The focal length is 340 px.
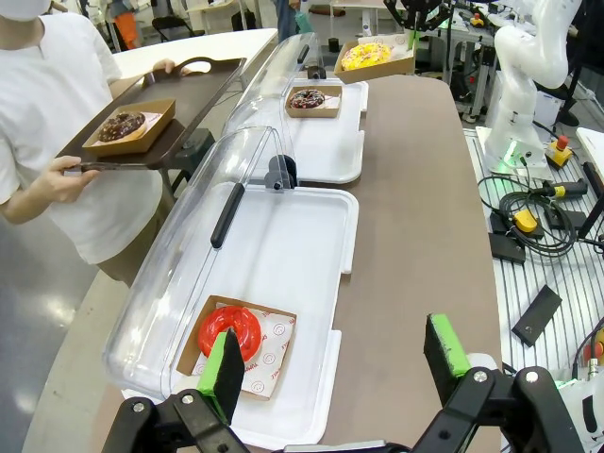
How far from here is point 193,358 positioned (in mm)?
454

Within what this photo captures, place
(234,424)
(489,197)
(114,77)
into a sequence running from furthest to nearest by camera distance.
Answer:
(489,197) → (114,77) → (234,424)

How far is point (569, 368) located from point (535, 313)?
14.7 cm

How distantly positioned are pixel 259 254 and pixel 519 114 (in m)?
0.784

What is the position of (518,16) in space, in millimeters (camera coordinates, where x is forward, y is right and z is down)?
(1671, 1493, -1474)

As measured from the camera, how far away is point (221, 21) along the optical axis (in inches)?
132.59

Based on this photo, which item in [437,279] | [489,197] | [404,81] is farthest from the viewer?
[404,81]

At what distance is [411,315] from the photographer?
0.494 meters

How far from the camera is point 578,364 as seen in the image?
0.492 m

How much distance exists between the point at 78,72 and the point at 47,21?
0.140 meters

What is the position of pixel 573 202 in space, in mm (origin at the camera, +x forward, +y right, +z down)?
(770, 791, -83)

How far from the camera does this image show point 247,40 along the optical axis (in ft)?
4.623

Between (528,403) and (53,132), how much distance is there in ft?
2.440

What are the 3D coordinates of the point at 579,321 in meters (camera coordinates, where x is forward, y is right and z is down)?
(0.570, 0.630, 0.204)

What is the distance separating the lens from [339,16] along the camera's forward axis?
3896 mm

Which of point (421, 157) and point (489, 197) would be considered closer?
point (421, 157)

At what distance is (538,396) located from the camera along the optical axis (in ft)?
0.236

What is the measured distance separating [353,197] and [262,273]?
0.704ft

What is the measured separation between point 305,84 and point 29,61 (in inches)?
28.45

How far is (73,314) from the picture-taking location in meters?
1.528

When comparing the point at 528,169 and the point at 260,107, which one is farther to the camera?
the point at 528,169

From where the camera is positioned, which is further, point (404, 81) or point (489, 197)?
point (404, 81)

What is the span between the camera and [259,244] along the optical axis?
59.4 centimetres
